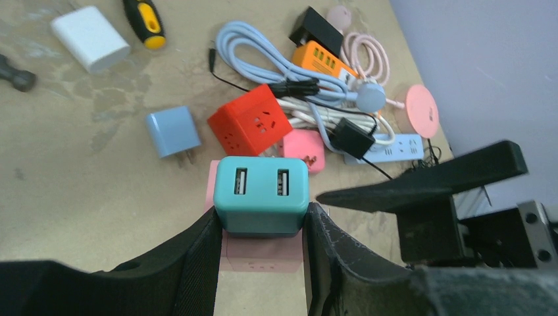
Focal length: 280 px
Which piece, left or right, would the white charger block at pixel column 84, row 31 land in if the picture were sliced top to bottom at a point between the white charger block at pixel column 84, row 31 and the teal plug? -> Left.
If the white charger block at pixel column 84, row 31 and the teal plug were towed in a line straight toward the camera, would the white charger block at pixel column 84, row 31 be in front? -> No.
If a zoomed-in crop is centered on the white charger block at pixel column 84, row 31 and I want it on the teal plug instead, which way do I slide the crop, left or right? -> Right.
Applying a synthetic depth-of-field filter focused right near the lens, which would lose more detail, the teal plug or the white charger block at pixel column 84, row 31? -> The white charger block.
